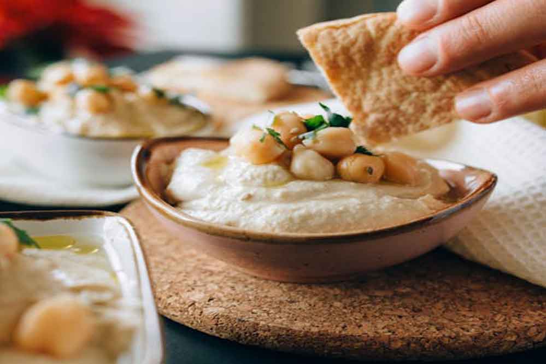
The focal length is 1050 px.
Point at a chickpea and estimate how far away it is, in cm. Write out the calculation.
Pixel: (56, 327)
Endpoints: (13, 334), (94, 320)
Apparent span = √((94 − 13)² + (334 − 320)²) = 82 px
Real span ≈ 1.8 cm
Depth = focal length × real span ÷ apparent span = 1050 × 1.8 ÷ 82 = 23.0 cm
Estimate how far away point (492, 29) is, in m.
0.339
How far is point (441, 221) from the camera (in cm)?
31.9
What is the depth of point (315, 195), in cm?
32.4
